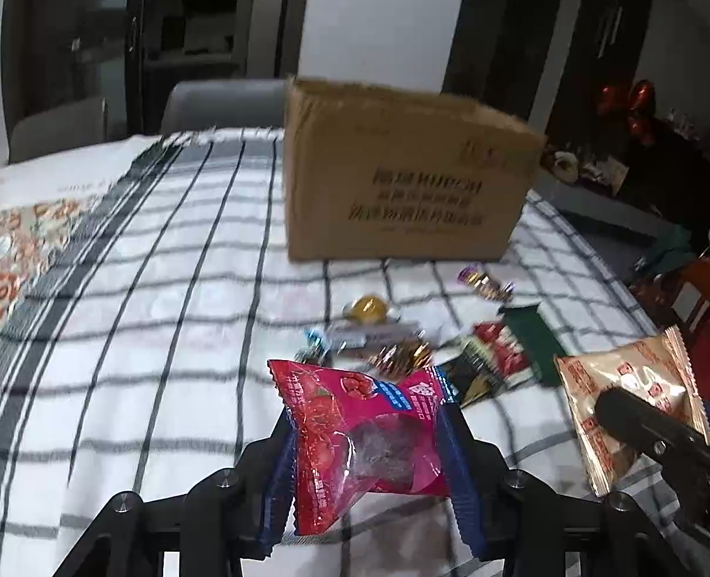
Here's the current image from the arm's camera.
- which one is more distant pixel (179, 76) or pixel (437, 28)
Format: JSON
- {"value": "pixel (179, 76)"}
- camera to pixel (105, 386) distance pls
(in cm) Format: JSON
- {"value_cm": 20.1}
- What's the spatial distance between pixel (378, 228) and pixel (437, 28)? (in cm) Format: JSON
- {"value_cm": 132.8}
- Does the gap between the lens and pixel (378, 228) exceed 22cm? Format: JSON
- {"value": true}
